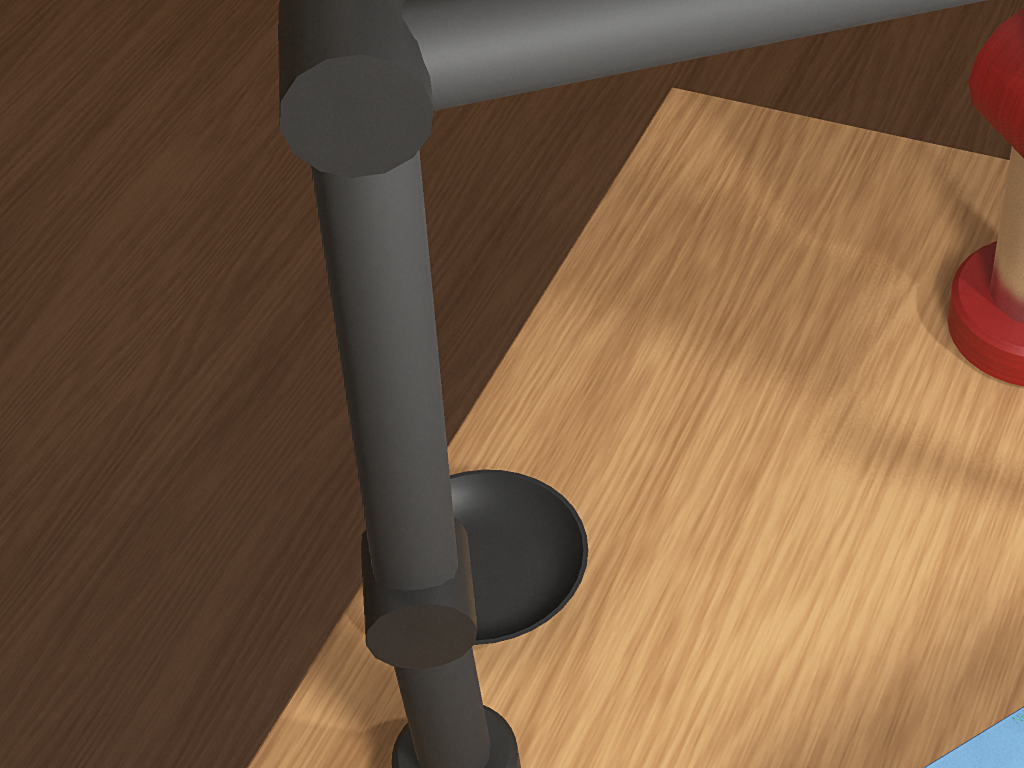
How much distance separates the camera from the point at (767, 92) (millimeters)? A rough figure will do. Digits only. 2660
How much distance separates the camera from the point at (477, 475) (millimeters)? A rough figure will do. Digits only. 1090
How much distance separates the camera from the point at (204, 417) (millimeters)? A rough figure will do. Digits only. 2314
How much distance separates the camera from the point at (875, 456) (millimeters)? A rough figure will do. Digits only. 1101
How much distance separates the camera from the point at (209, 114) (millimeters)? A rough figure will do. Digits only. 2746
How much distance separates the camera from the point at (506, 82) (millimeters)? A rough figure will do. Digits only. 621
